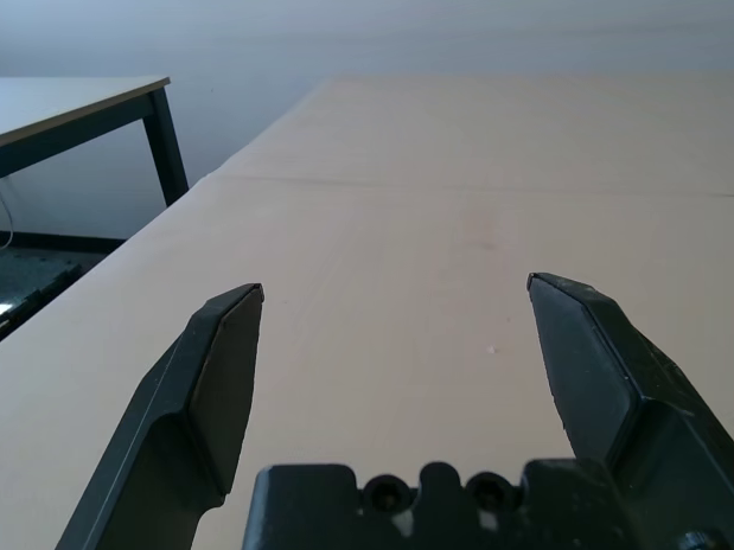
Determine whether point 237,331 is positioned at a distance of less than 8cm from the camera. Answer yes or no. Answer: no
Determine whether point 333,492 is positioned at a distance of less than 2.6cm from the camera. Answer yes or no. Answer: no
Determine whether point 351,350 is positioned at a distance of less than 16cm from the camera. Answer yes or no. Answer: no
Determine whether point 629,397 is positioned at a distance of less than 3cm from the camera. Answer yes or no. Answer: no
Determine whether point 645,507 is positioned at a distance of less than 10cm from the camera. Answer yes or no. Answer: yes
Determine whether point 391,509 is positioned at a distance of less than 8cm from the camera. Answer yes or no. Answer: yes
